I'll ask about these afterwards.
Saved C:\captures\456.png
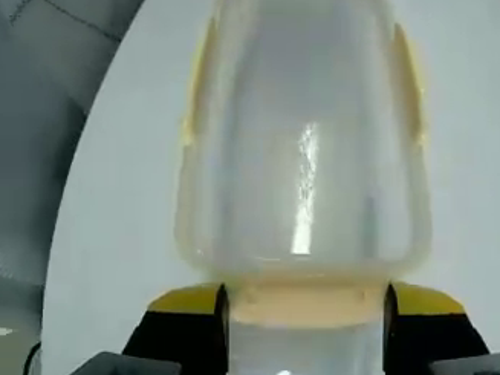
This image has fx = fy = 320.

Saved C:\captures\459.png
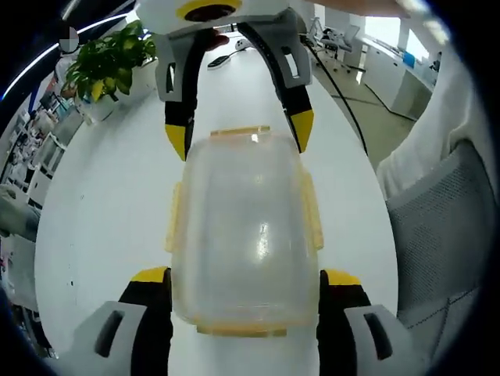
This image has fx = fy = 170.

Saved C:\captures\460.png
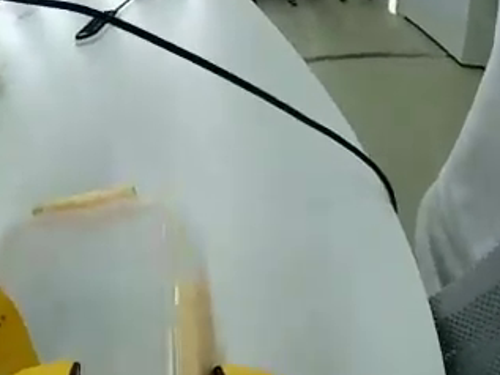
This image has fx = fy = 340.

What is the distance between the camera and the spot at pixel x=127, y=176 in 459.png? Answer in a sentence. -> The spot at pixel x=127, y=176 in 459.png sits about 25.1 cm away.
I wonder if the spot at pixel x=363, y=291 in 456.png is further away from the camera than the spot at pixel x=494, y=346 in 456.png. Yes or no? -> No
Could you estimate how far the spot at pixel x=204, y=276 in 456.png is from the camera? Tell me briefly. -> Somewhere near 22.1 cm.
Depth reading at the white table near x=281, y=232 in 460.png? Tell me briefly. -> Estimated at 22.7 cm.
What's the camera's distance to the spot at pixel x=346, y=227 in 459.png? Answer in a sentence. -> That's 17.3 cm.
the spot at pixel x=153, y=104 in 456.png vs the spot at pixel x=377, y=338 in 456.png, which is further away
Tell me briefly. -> Looks like the spot at pixel x=153, y=104 in 456.png.
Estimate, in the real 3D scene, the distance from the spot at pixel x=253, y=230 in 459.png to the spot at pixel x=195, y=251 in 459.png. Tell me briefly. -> Approximately 6.3 cm.
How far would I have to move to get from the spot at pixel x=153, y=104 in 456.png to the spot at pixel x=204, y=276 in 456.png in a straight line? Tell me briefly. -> Somewhere around 14.8 cm.
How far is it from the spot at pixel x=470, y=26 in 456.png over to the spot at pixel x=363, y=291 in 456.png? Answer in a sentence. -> The distance is about 31.4 cm.
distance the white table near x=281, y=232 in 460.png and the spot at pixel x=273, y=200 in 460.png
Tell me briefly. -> Roughly 2.7 cm in a straight line.
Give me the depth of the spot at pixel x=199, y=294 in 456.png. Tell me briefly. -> 10.3 cm or so.
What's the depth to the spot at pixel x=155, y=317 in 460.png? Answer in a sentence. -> It's 18.8 cm away.
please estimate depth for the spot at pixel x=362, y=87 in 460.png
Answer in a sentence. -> It's 170.4 cm away.
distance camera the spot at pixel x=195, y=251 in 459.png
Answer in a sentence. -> It's roughly 15.5 cm from the lens.
